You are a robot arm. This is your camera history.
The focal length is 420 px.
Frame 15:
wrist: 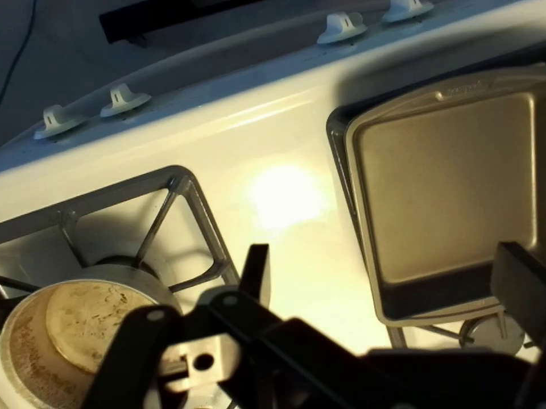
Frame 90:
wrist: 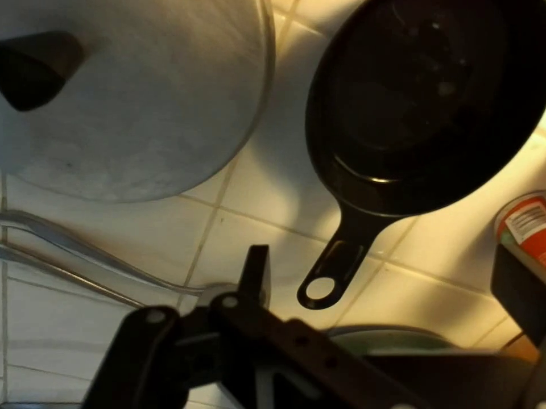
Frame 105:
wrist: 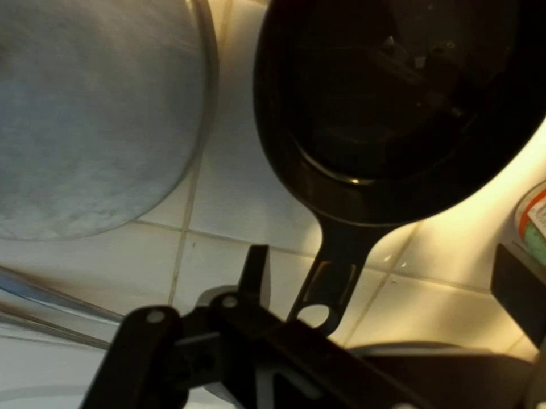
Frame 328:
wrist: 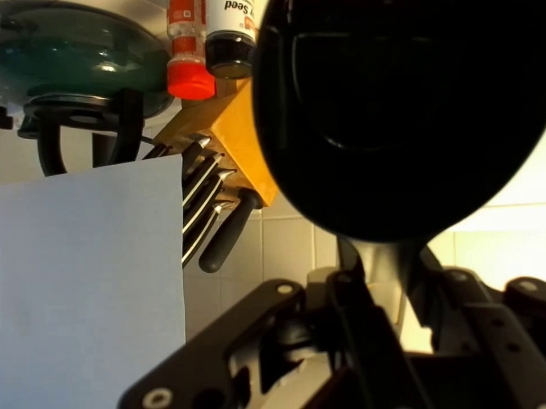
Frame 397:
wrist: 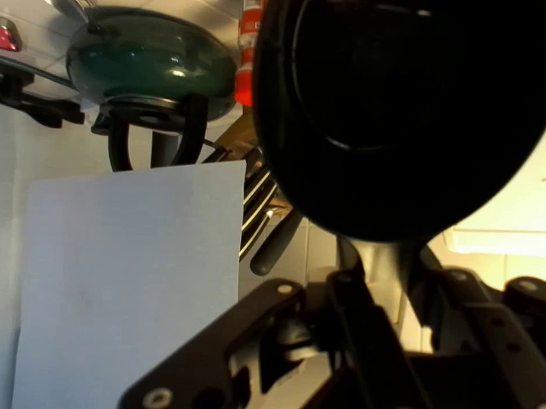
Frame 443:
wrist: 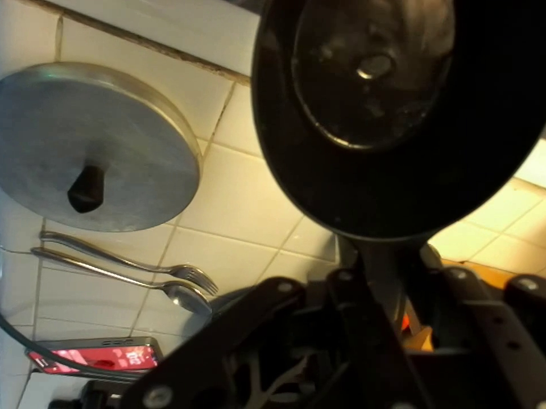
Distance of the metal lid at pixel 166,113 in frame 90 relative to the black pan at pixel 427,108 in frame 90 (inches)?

4.7 inches

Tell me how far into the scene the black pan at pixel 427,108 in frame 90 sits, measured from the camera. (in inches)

7.6 inches

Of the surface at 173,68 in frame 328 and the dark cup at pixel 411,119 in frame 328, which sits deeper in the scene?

the surface at 173,68 in frame 328

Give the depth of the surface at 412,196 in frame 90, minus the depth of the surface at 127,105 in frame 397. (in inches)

-12.1 inches

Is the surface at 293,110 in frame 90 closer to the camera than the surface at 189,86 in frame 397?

yes

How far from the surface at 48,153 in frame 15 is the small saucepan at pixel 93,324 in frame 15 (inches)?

7.0 inches

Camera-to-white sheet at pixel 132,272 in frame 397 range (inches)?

18.6 inches

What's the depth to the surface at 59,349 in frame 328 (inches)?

18.5 inches

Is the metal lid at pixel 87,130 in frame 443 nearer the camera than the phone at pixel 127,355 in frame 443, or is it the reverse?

the metal lid

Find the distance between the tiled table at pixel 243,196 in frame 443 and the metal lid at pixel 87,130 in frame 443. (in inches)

5.6 inches

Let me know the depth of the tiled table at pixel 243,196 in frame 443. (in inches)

15.4 inches

